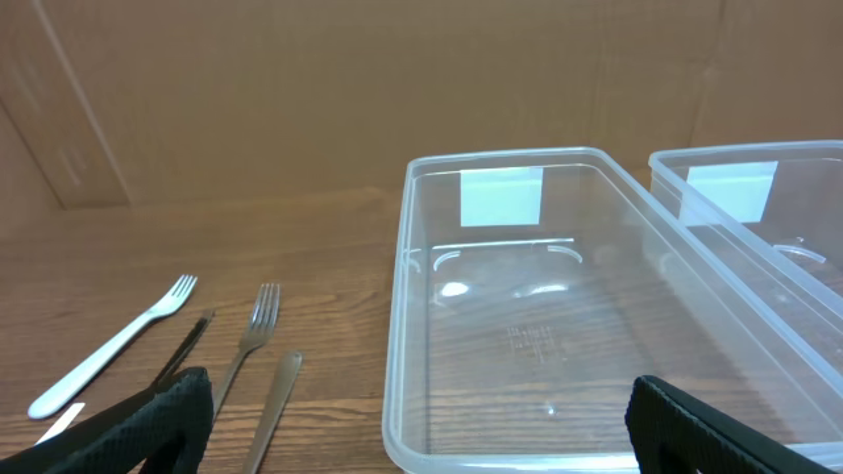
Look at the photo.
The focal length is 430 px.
Tell me the sideways offset of the container seen at x=567, y=295 relative to the end effector. Use m. Format: JSON Positive means right. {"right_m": 0.127}
How long is a straight line from the fingertips to the white fork seen at x=81, y=375? Use m. Format: JSON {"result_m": 0.353}
Should you shift left or right to be lined up with the metal utensil handle seen at x=291, y=361? Format: JSON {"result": "left"}
How far must I push the gripper forward so the fingertips line up with the container seen at x=567, y=295? Use m. Format: JSON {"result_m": 0.246}
